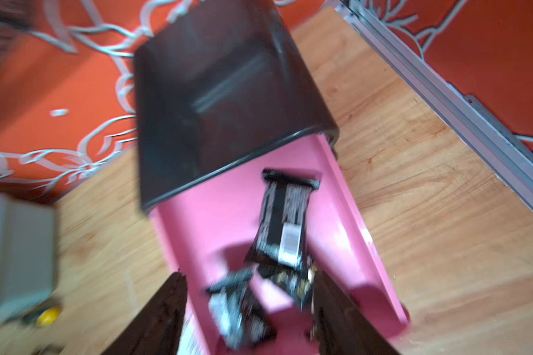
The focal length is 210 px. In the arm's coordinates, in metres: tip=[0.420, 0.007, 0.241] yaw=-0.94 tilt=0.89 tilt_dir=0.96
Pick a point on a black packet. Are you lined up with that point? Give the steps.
Black packet: at (278, 247)
Spot straight below the gripper: (290, 268)
Offset right in the picture ≈ -0.007 m
Offset up in the picture ≈ 0.016 m
Picture right, in the arm's axes = (cos(yaw), sin(yaw)) = (cos(-0.94), sin(-0.94)) = (0.590, -0.808)
Picture up, in the arm's axes = (-sin(yaw), cos(yaw)) = (0.808, 0.590)
Move = offset right * picture right + offset up * picture up = -0.007 * (0.590, -0.808) + 0.016 * (0.808, 0.590) = (0.009, 0.015) m
New position = tip + move = (0.420, 0.007) + (0.009, 0.015) = (0.429, 0.022) m
Length of the move = sqrt(0.009^2 + 0.015^2) = 0.017 m
Lined up (within 0.02 m)? 0.017 < 0.02, so yes
